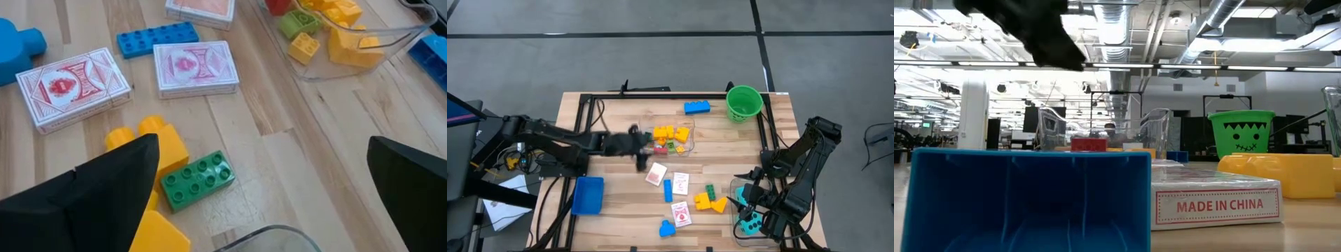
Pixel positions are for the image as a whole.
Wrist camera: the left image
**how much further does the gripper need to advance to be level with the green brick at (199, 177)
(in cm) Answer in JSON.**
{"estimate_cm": 13.8}

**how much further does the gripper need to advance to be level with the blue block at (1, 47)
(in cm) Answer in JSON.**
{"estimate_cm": 19.2}

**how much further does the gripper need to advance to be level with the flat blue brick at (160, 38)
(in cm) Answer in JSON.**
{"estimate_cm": 27.3}

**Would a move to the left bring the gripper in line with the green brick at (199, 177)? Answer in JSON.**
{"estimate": true}

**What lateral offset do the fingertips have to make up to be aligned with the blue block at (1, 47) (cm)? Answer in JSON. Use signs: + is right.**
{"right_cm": -24.4}

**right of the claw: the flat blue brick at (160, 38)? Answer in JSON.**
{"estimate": false}

